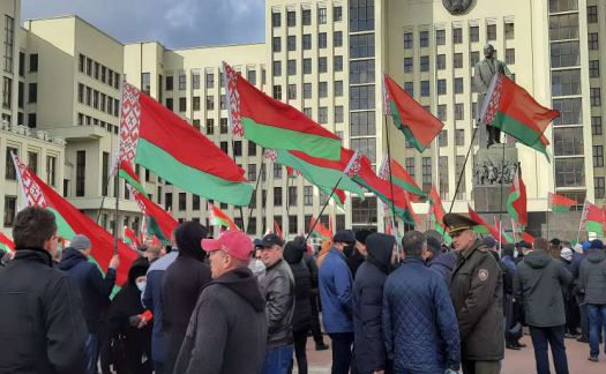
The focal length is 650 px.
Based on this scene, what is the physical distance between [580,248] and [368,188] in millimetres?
4685

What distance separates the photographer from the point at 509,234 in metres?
24.8

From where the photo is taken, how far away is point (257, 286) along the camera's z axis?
3523mm

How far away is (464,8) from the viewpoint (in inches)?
2636

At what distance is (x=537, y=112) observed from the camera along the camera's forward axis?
12.3 metres

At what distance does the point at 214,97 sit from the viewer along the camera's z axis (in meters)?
74.5

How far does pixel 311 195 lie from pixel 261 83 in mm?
14307

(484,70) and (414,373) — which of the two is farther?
(484,70)

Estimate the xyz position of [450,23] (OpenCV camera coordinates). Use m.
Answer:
(15.43, -17.07, 67.69)

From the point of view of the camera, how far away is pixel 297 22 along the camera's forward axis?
69839mm

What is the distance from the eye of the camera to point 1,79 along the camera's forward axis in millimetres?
49122

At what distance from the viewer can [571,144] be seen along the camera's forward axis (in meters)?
62.9

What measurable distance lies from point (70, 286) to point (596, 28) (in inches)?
2742

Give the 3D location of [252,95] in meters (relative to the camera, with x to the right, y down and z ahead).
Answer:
(-0.67, -1.22, 8.57)

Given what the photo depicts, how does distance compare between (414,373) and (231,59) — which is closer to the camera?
(414,373)

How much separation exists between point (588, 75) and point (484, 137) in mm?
40277

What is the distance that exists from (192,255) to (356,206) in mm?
60793

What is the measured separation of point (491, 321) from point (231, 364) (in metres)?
2.88

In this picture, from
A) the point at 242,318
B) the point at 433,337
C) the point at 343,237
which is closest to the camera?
the point at 242,318

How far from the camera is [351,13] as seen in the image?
67.9 m

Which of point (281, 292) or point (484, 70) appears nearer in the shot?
point (281, 292)

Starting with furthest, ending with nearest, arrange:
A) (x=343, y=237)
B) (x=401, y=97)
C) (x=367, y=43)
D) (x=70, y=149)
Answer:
(x=367, y=43) > (x=70, y=149) > (x=401, y=97) > (x=343, y=237)

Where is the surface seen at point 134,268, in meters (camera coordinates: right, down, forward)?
(-1.77, 0.85, 6.78)
